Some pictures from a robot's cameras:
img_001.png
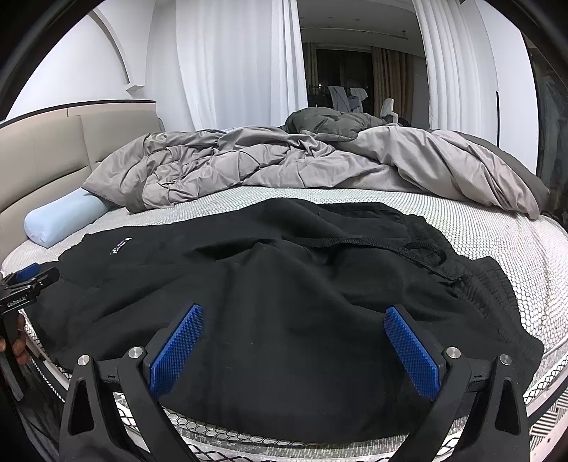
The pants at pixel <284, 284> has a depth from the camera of 19.4 cm.
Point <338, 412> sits 10.9 cm from the camera.
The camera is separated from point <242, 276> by 21.3 cm.
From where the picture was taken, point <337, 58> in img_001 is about 313.1 cm away.
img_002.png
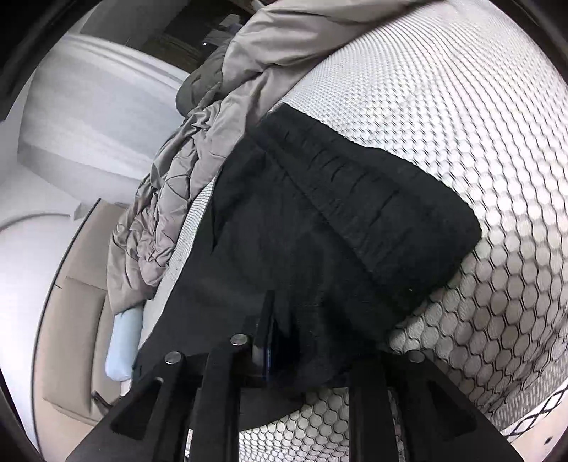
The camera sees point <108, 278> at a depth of 90.9 cm.
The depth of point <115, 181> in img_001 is 75.3 cm.
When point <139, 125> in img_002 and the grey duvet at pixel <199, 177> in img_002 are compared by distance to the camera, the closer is the grey duvet at pixel <199, 177> in img_002.
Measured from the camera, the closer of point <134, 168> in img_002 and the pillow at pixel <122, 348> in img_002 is the pillow at pixel <122, 348> in img_002.
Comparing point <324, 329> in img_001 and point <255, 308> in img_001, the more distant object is point <255, 308> in img_001.
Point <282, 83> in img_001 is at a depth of 168.2 cm.
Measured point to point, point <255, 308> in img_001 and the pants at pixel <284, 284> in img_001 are 3.4 cm apart.
